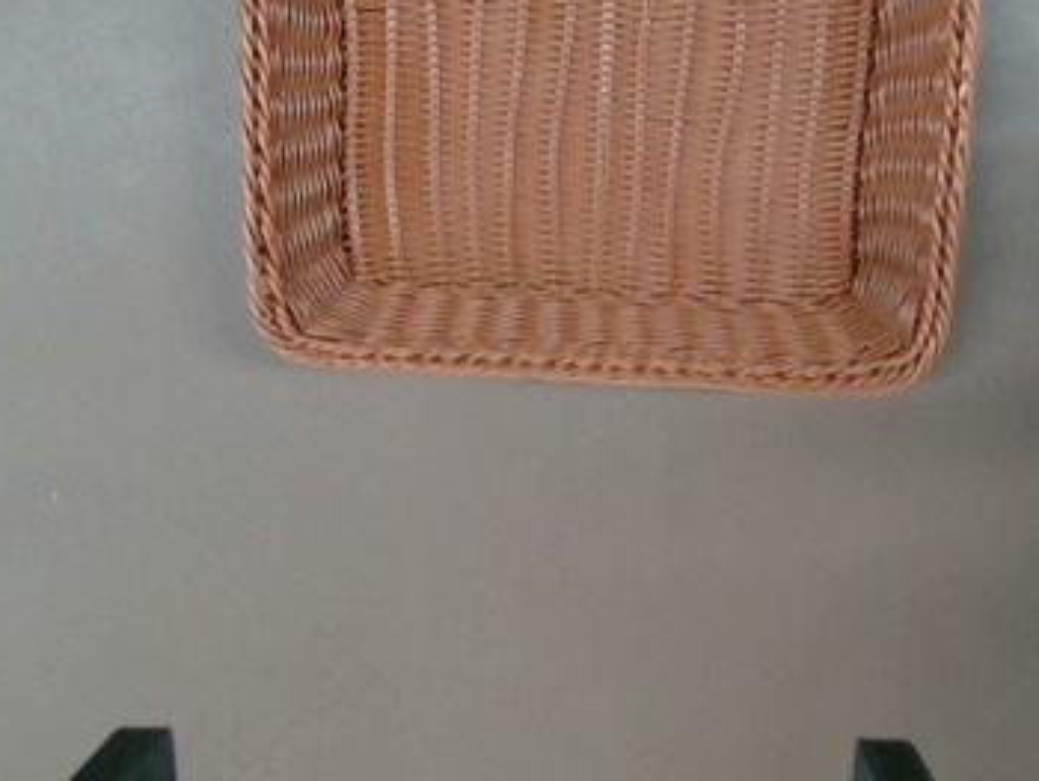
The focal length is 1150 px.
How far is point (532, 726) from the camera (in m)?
0.666
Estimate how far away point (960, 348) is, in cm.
62.3
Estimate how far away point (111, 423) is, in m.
0.634
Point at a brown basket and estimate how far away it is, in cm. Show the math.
Position in the image: (615, 117)
Edge pixels: (245, 98), (965, 136)
Size in the image = √((965 − 245)² + (136 − 98)²) = 721 px
True size ≈ 34.0 cm
Depth = focal length × true size / size in the image = 1150 × 34.0 / 721 = 54.2 cm
